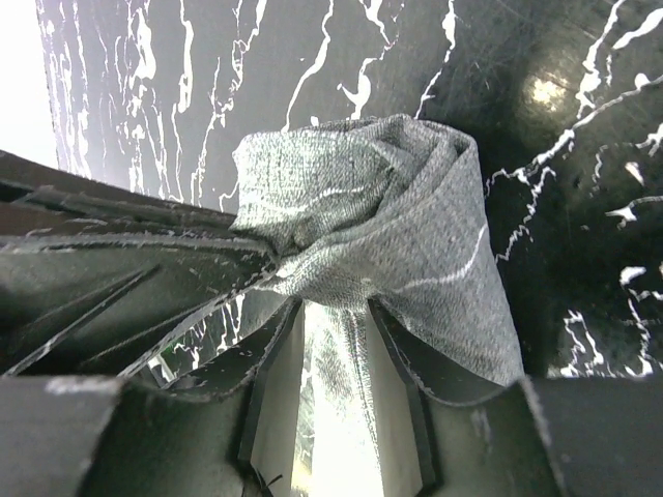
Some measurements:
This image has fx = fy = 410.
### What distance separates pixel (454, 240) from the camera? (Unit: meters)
0.114 m

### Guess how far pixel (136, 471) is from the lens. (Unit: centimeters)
4.0 cm

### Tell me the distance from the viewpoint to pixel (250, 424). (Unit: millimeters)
73 mm

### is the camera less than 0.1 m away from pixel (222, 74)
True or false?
false

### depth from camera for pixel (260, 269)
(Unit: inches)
5.0 in

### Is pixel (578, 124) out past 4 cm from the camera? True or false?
true

